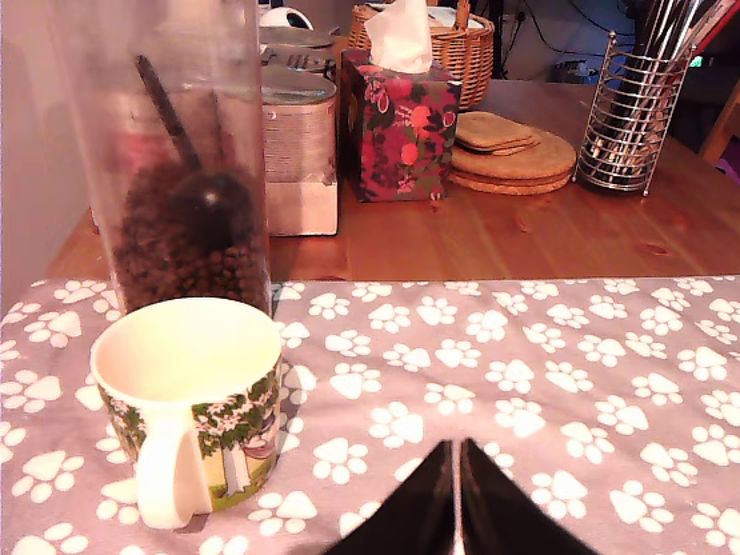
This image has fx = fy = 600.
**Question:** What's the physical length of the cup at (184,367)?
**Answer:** 106 millimetres.

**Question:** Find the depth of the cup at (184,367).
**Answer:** 325 millimetres.

